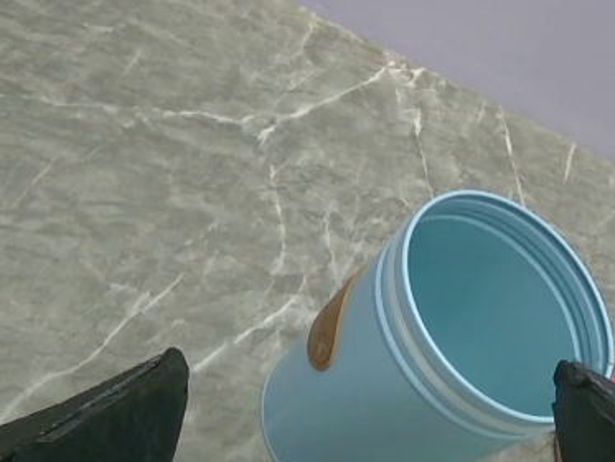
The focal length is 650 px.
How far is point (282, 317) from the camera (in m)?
0.387
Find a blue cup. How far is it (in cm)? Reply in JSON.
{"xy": [419, 373], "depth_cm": 23.8}
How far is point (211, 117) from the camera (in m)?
0.430
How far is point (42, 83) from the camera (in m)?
0.377
